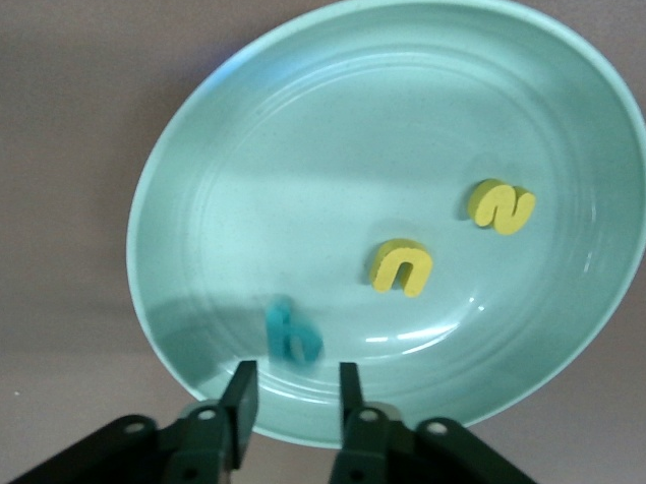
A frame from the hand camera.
camera depth of the surface at 208,426 (m) = 0.112
larger camera distance the surface at 80,383 or the green plate at pixel 252,150 = surface at 80,383
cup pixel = Not in frame
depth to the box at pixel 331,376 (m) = No box in this image
line length the surface at 338,25 to the surface at 38,318 (m) = 0.173
